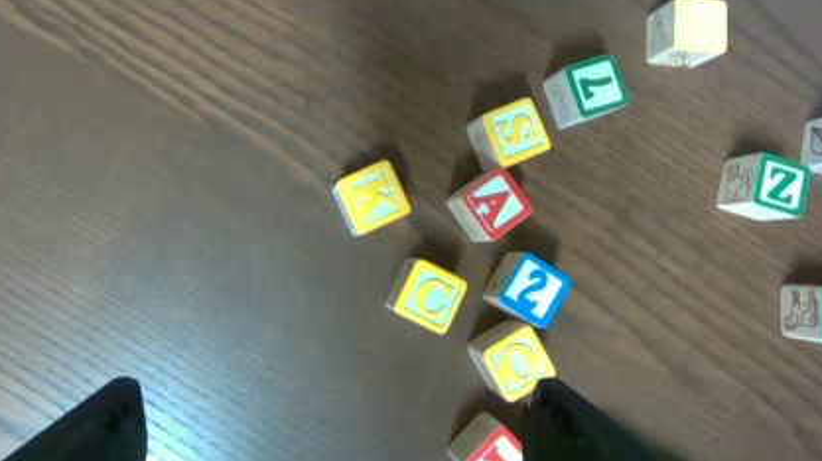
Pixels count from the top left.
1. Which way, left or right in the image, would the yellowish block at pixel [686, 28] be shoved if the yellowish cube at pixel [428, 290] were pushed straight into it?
right
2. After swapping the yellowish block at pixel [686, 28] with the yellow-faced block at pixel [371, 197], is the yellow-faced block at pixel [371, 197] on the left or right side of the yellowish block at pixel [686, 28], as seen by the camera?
right
